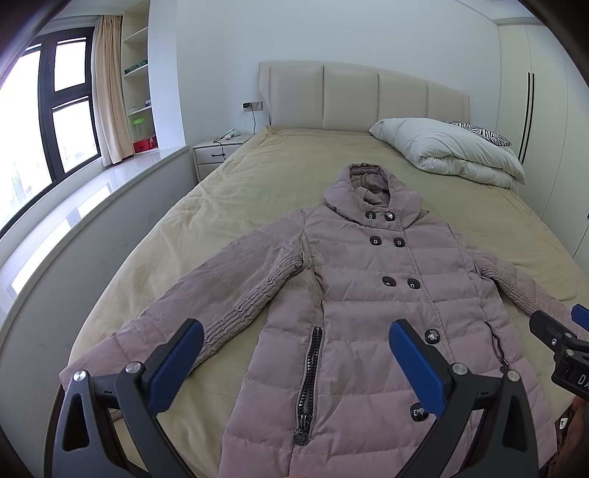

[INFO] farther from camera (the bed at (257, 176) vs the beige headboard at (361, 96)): The beige headboard
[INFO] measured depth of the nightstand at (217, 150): 1594 mm
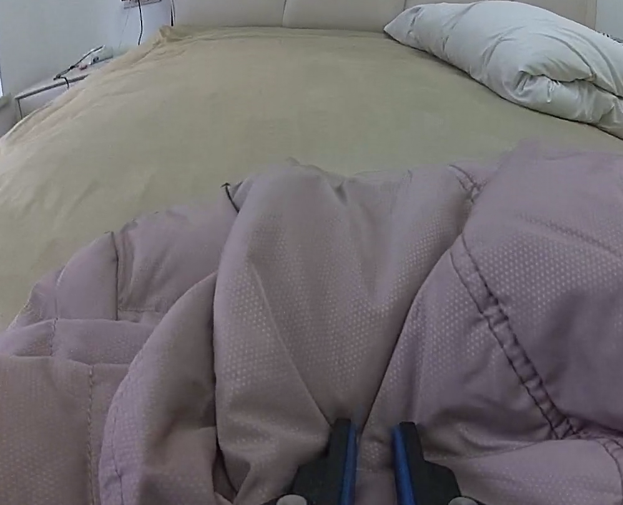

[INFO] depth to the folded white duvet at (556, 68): 594 mm
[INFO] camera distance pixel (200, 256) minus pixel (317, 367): 57 mm
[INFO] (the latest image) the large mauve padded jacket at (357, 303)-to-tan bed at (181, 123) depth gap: 277 mm
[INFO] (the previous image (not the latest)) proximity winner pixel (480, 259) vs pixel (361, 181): Pixel (480, 259)
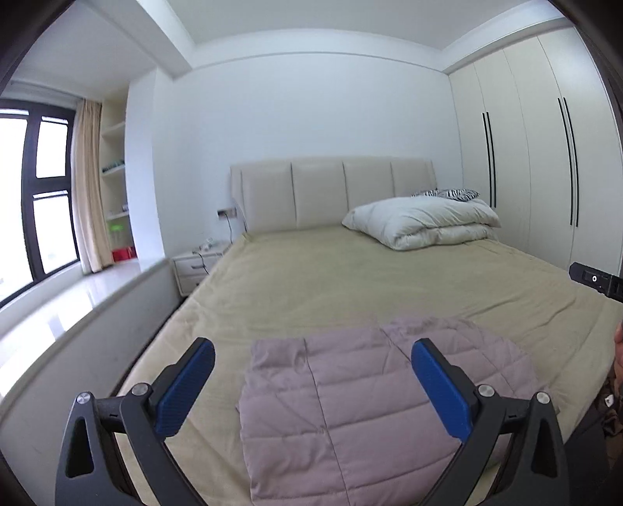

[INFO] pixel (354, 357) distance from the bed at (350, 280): 514 mm
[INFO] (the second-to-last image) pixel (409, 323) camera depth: 115 mm
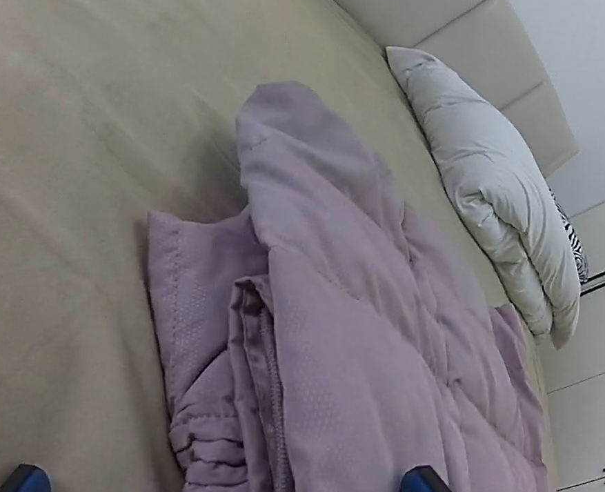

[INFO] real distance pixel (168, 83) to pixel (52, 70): 84 mm
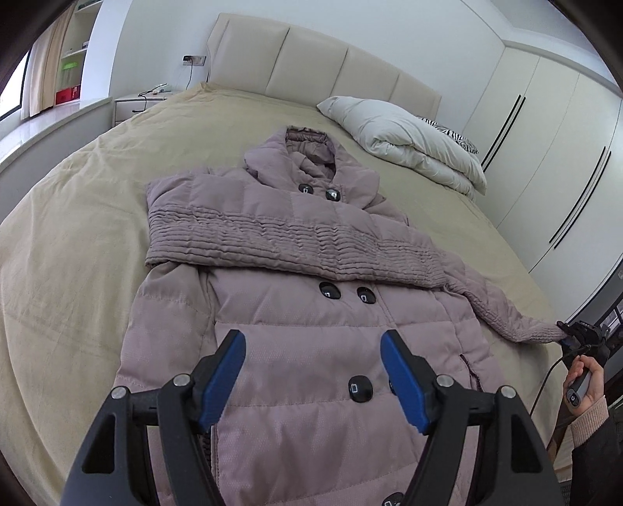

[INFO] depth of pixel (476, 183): 1119 mm
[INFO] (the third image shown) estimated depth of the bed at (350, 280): 854 mm
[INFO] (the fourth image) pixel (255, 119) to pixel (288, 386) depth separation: 102 mm
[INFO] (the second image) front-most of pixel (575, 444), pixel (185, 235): Pixel (575, 444)
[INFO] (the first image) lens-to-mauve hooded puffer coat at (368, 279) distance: 357 mm
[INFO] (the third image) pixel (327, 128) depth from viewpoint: 1865 mm
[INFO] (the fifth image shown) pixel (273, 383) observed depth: 163 mm
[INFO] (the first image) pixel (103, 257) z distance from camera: 882 mm
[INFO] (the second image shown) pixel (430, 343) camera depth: 108 mm
